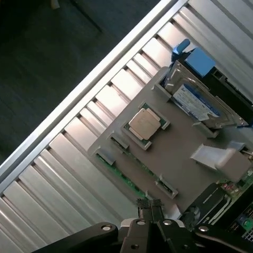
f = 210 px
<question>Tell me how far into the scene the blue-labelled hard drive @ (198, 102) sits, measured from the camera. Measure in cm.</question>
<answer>26.7 centimetres</answer>
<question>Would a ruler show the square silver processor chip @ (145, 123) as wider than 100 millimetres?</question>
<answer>Nope</answer>
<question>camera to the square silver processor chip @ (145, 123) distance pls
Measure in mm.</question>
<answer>347 millimetres</answer>
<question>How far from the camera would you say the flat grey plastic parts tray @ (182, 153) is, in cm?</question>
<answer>35.9 centimetres</answer>
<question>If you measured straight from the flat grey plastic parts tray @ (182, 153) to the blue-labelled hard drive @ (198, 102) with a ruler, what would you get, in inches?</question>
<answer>4.7 inches</answer>
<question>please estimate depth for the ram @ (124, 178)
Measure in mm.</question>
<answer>342 millimetres</answer>
